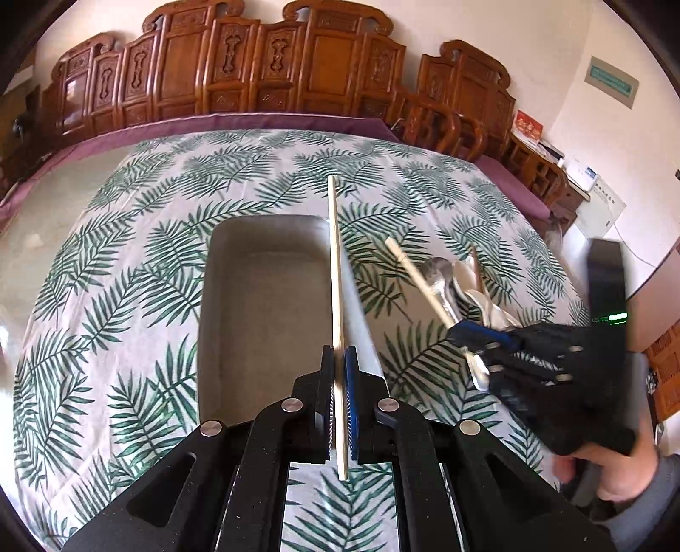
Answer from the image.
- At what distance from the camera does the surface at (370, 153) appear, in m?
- Around 0.525 m.
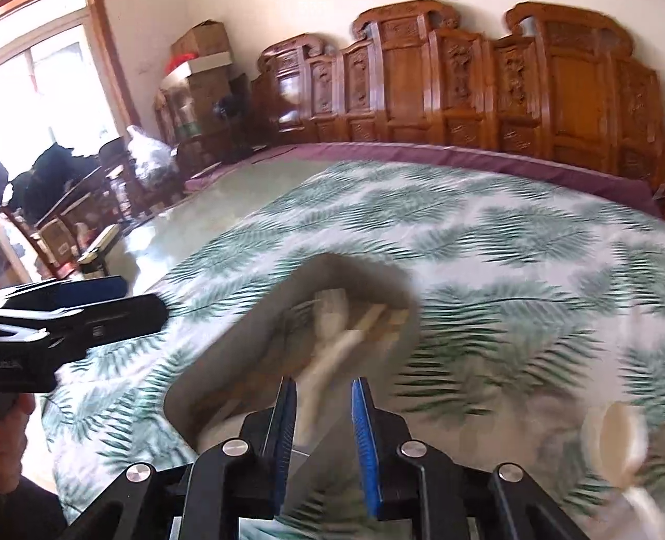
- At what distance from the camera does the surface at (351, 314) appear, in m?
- Around 0.301 m.
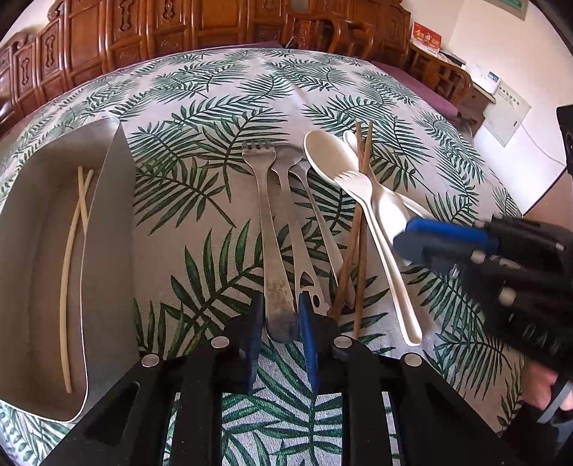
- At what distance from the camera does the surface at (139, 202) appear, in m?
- Around 0.153 m.
